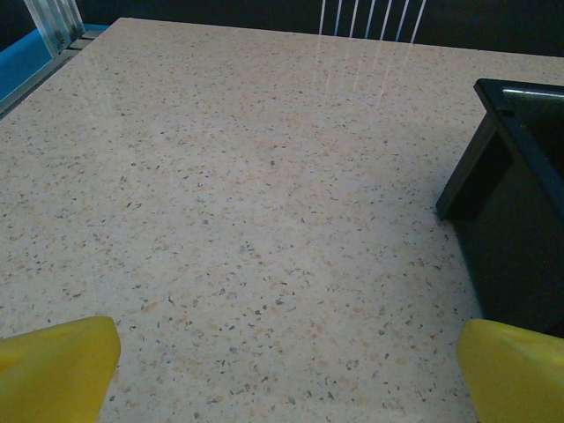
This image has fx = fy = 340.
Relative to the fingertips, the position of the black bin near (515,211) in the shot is higher.
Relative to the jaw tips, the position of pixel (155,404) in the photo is lower.
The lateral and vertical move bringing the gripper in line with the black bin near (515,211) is 104 mm to the right and 2 mm up.
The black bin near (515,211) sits 154 mm from the camera.
